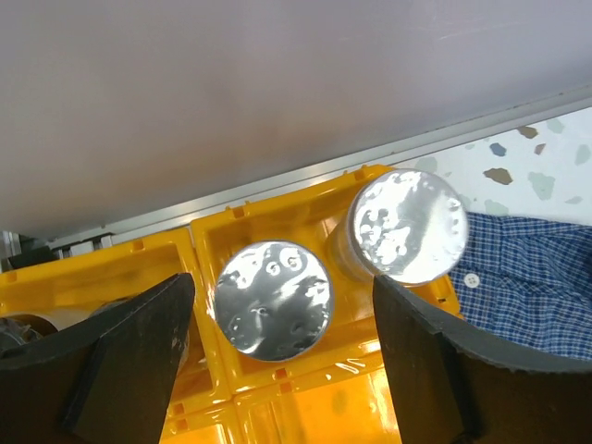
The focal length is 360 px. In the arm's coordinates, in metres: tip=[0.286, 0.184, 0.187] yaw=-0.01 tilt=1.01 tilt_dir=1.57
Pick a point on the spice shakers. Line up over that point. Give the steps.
Spice shakers: at (273, 298)
Going straight down, the gripper lands at: (283, 284)
Gap right in the picture ≈ -0.004 m
Gap up in the picture ≈ -0.006 m
Picture right, in the arm's axes = (cos(yaw), sin(yaw)) = (cos(-0.01), sin(-0.01)) = (1.000, -0.010)
Picture up, in the arm's axes = (-sin(yaw), cos(yaw)) = (0.010, 1.000)
Move = gap right × picture right + gap up × picture up = -0.004 × (1.000, -0.010) + (-0.006) × (0.010, 1.000) = (-0.004, -0.006) m
New position = tip + move = (0.286, 0.184) + (-0.004, -0.006) = (0.282, 0.178) m
Length of the move = √((-0.004)² + (-0.006)²) = 0.007 m
Lined up before the move (within 0.02 m)? 0.007 < 0.02, so yes
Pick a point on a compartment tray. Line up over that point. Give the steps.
Compartment tray: at (305, 416)
Going straight down, the gripper lands at: (283, 284)
Gap right in the picture ≈ 0.014 m
Gap up in the picture ≈ -0.108 m
Picture right, in the arm's axes = (cos(yaw), sin(yaw)) = (cos(-0.01), sin(-0.01)) = (1.000, -0.010)
Picture up, in the arm's axes = (-sin(yaw), cos(yaw)) = (0.010, 1.000)
Move = gap right × picture right + gap up × picture up = 0.014 × (1.000, -0.010) + (-0.108) × (0.010, 1.000) = (0.013, -0.108) m
New position = tip + move = (0.286, 0.184) + (0.013, -0.108) = (0.299, 0.076) m
Length of the move = √(0.013² + (-0.108)²) = 0.109 m
Lined up before the move (within 0.02 m)? 0.109 ≥ 0.02, so no
